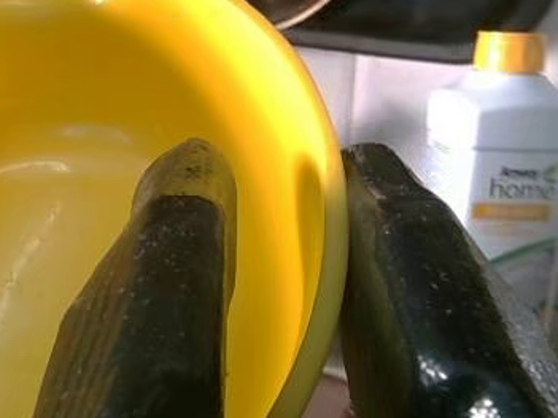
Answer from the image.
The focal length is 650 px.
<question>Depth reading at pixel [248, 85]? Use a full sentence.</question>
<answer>From where the picture was taken, pixel [248, 85] is about 11.4 centimetres away.</answer>
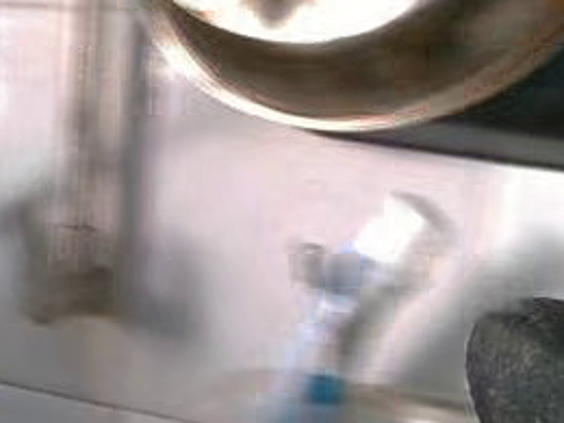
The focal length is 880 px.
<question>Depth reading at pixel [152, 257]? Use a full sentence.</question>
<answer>From where the picture was taken, pixel [152, 257] is about 50.9 centimetres away.</answer>
